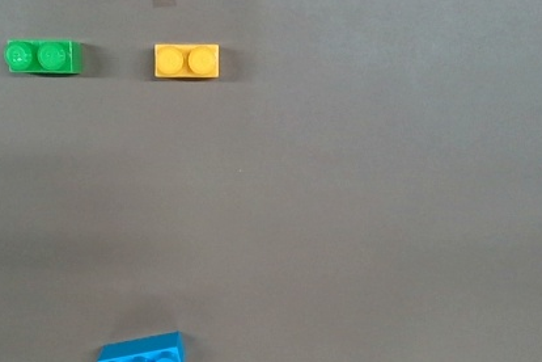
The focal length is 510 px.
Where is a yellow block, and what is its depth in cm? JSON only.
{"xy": [174, 60], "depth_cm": 48.9}
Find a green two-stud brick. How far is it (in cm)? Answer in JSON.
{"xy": [26, 55], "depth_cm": 47.7}
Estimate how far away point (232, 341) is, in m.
0.61
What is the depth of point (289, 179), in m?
0.56
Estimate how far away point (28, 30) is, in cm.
52.3
